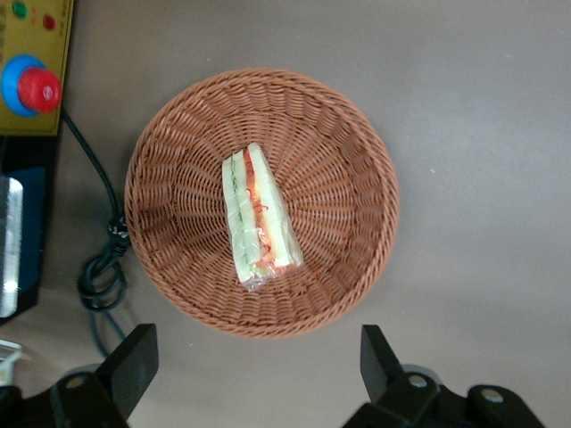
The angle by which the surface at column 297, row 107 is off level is 59°.
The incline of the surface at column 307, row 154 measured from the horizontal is 9°.
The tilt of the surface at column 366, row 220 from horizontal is 60°.
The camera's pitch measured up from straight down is 13°.
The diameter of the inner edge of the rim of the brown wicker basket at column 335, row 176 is 11in.
